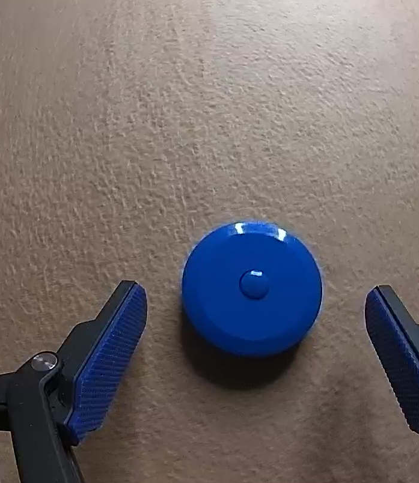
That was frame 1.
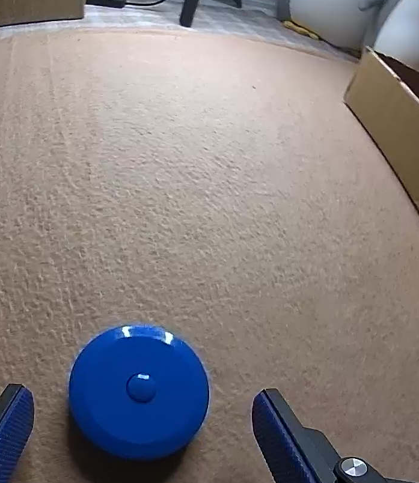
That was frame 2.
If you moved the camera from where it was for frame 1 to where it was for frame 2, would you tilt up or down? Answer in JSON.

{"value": "up"}

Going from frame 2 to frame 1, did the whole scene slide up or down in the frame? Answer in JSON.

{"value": "up"}

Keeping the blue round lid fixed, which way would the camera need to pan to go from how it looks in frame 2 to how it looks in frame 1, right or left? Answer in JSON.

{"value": "left"}

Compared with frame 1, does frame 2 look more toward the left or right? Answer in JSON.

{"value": "right"}

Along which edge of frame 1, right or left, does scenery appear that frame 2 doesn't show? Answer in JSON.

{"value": "left"}

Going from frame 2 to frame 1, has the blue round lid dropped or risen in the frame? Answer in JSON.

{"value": "risen"}

